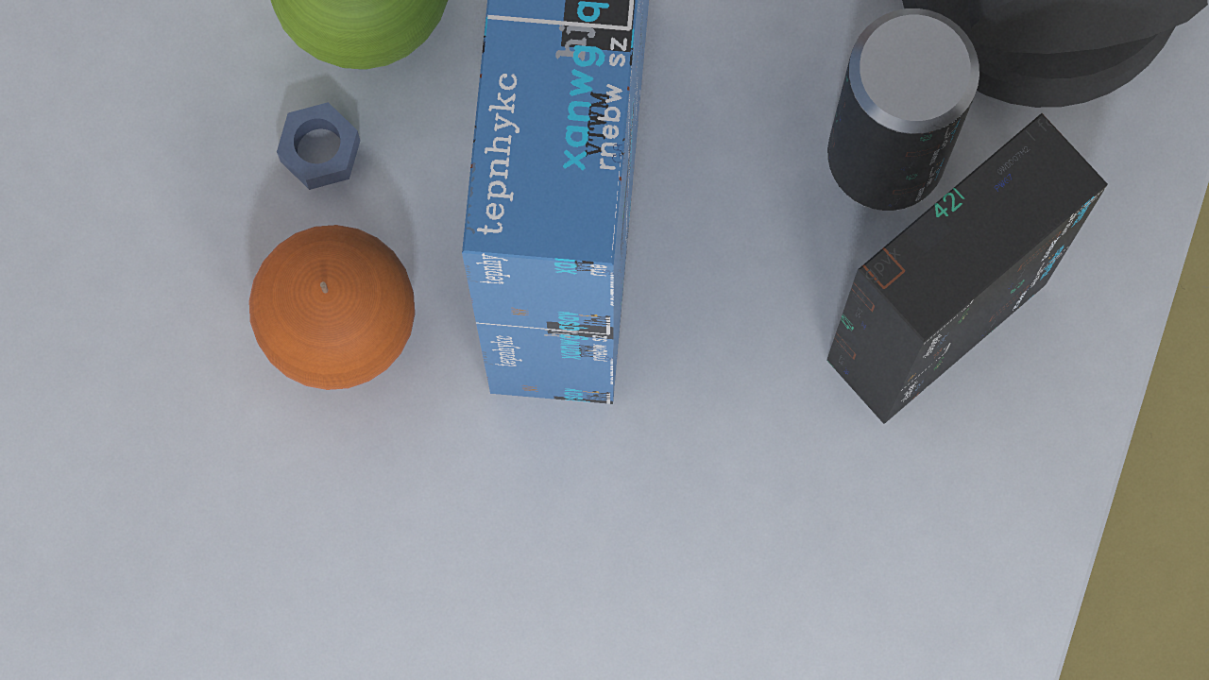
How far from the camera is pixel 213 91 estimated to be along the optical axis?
1.38 meters

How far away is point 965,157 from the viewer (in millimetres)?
1369

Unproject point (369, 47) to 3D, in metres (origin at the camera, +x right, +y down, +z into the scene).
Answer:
(-0.102, -0.127, 1.327)

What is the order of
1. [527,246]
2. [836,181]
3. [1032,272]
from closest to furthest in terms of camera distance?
[527,246], [1032,272], [836,181]

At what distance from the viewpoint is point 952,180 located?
4.485 ft

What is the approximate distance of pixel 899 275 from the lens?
46.38 inches

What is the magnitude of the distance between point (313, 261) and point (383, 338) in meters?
0.04

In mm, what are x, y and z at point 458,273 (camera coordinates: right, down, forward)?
(-65, -30, 1359)

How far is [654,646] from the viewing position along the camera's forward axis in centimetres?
132.4

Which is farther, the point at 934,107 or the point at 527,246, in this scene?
the point at 934,107

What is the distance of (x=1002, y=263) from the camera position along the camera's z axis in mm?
1179

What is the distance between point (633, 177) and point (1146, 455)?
82.7 cm

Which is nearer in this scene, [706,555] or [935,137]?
[935,137]

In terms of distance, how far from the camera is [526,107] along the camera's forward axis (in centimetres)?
110.0

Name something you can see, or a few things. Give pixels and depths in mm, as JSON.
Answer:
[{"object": "nut", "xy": [308, 124], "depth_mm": 1361}]

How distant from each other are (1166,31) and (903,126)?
0.577ft

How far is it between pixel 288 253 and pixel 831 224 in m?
0.24

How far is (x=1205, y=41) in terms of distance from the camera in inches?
54.35
